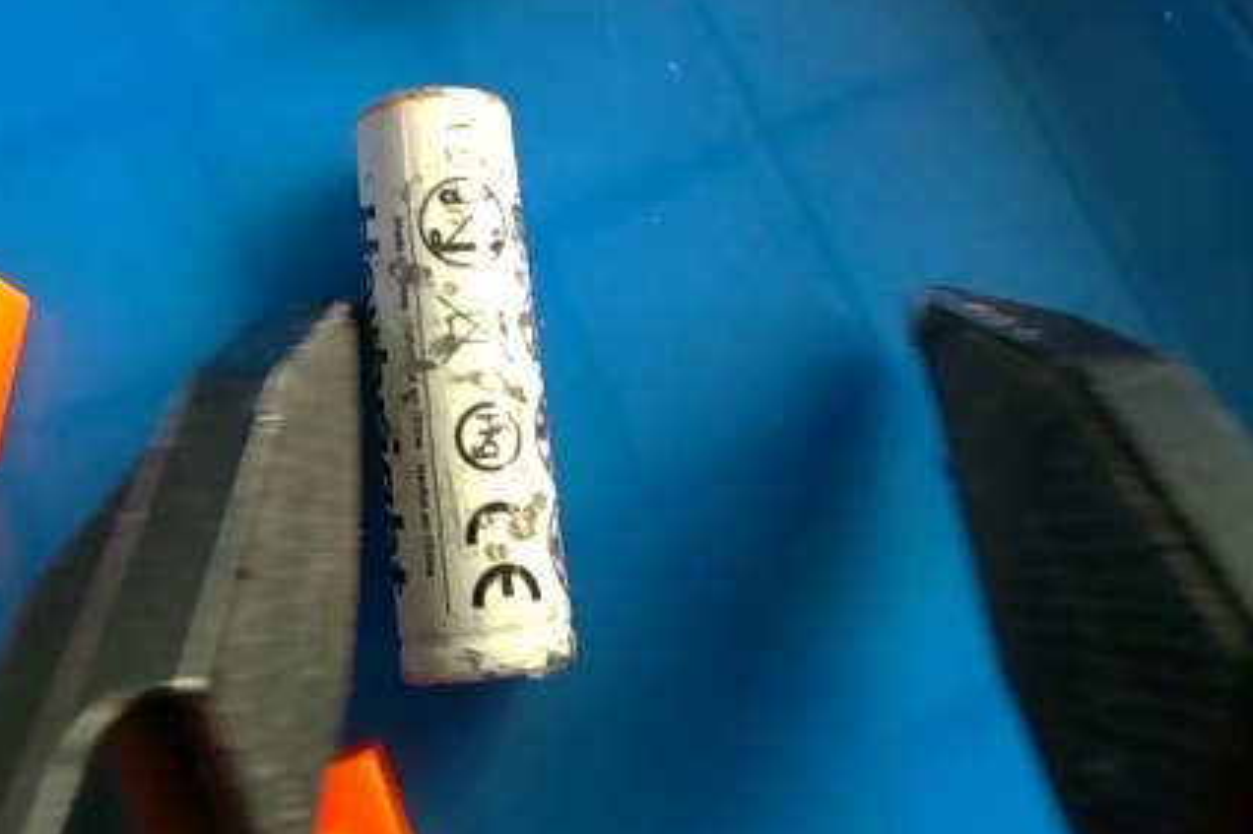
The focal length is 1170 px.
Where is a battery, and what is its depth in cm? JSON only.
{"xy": [462, 382], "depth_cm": 9.6}
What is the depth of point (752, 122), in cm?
11.8
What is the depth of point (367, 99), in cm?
11.8
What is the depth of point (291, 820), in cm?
7.0
